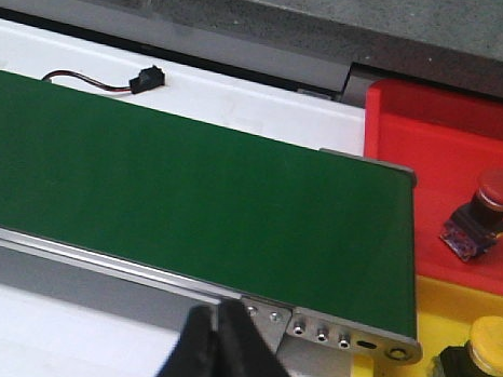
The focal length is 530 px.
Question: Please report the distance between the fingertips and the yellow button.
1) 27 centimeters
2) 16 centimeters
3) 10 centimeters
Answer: 1

